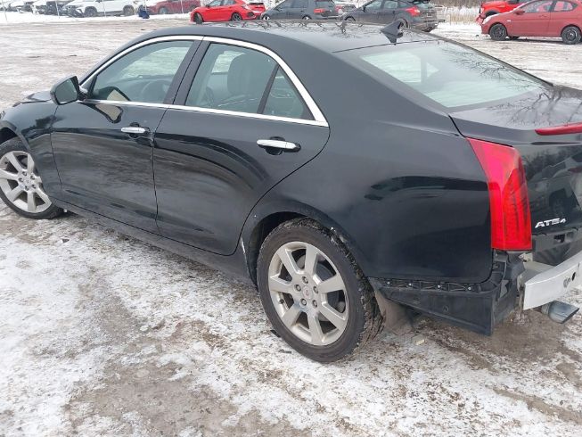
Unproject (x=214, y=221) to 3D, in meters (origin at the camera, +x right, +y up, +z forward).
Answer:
(-0.44, -0.02, 3.38)

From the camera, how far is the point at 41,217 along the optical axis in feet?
16.6

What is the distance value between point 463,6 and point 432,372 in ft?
122

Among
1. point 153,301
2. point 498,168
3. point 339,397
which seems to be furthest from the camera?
point 153,301

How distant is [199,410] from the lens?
108 inches

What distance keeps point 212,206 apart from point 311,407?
1257mm

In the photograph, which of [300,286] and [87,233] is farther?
[87,233]

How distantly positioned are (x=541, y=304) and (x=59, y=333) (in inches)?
103

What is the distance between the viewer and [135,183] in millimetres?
3836

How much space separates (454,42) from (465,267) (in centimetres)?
221

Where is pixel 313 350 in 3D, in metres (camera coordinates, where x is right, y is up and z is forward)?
(0.12, -0.69, 3.04)

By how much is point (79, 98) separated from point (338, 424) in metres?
2.99

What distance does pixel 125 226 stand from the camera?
13.3 ft

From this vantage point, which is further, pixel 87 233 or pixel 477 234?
pixel 87 233

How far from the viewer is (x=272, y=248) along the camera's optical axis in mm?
3059

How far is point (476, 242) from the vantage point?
7.92 ft

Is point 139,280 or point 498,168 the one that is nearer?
point 498,168

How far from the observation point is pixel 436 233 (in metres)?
2.49

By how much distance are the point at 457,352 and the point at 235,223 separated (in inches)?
55.0

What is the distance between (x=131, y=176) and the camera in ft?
12.6

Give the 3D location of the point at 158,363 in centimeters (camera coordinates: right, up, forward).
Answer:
(-70, -76, 311)

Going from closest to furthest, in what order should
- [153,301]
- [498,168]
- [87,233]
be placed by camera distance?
1. [498,168]
2. [153,301]
3. [87,233]

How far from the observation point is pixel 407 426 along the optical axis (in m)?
2.59
